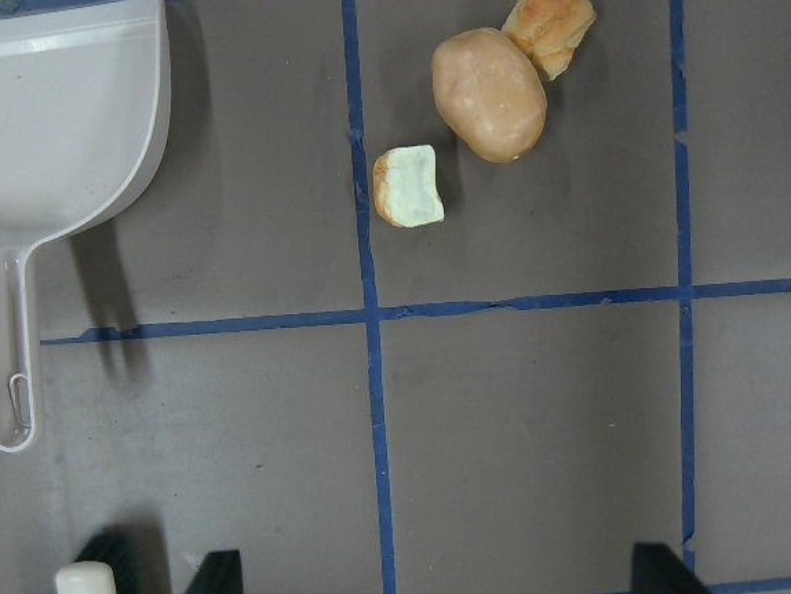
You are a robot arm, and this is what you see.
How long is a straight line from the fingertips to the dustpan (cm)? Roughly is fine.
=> roughly 44 cm
